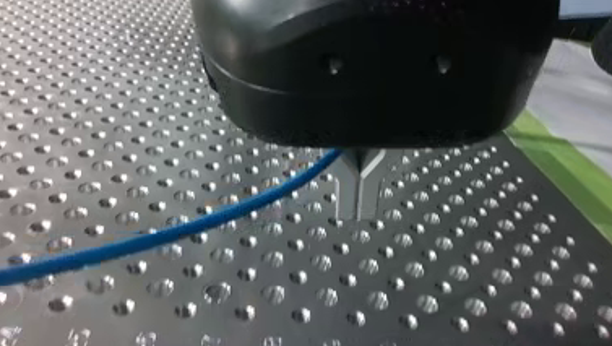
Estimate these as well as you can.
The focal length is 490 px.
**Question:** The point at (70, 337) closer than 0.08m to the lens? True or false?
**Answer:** False.

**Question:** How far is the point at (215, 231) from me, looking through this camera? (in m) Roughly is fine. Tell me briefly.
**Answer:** The z-distance from the camera to the point at (215, 231) is 0.21m.

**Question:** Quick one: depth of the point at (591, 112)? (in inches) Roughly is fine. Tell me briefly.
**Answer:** The point at (591, 112) appears at a camera distance of 18in.

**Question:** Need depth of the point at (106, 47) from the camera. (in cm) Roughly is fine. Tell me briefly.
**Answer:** The camera sees the point at (106, 47) at a depth of 38cm.

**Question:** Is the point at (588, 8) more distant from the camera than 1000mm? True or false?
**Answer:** False.

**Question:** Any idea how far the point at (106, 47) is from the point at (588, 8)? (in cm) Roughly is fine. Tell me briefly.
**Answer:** Straight-line distance, the point at (106, 47) to the point at (588, 8): 75cm.

